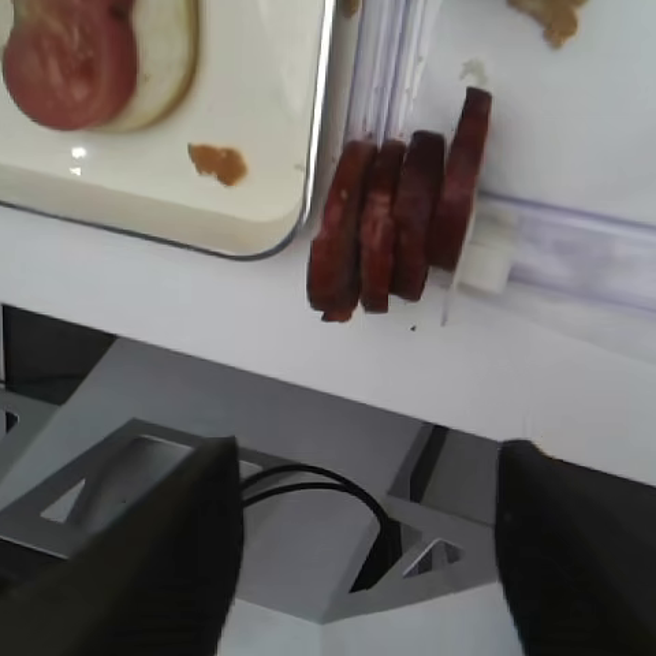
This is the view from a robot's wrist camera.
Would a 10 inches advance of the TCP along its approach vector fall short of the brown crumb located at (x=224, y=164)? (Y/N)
N
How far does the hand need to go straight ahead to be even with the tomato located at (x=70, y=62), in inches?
around 6.7 inches
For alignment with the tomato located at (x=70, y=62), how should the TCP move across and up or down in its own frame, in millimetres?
left: 111 millimetres and up: 67 millimetres
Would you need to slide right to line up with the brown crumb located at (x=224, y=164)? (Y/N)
N
